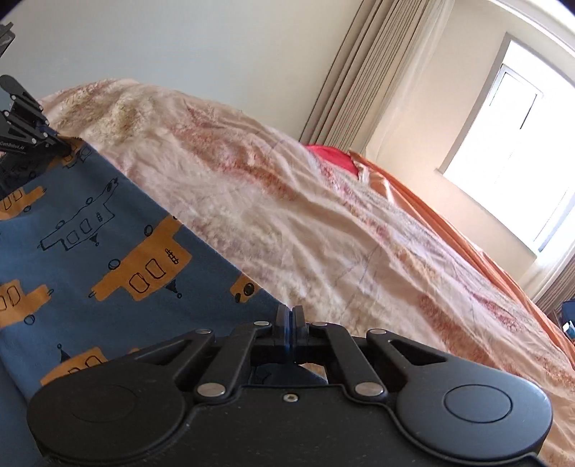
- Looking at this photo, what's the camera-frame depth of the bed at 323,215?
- 16.0 inches
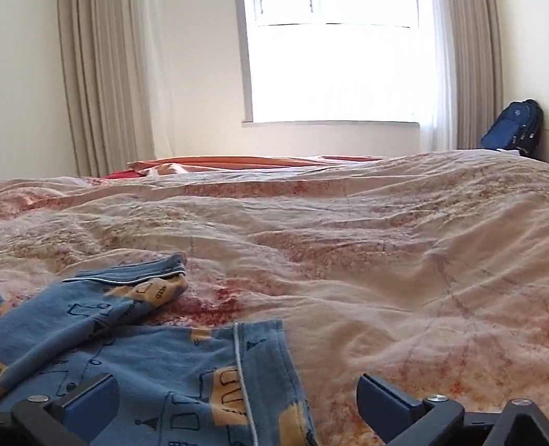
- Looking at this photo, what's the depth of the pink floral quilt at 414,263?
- 13.2 inches
